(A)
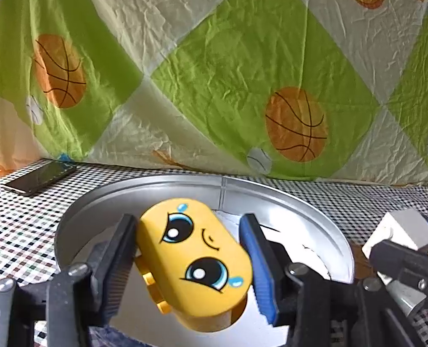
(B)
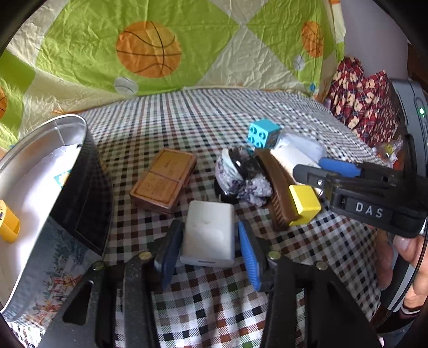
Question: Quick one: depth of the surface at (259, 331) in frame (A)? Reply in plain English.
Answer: Approximately 18 cm.

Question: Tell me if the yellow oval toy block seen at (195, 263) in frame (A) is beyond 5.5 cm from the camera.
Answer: yes

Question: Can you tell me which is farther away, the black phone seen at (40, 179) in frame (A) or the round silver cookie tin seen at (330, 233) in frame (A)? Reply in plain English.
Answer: That would be the black phone.

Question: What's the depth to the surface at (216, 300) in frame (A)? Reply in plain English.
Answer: 9 cm, roughly.

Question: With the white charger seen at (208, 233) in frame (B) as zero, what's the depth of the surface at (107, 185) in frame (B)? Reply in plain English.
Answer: Around 3 cm deeper.

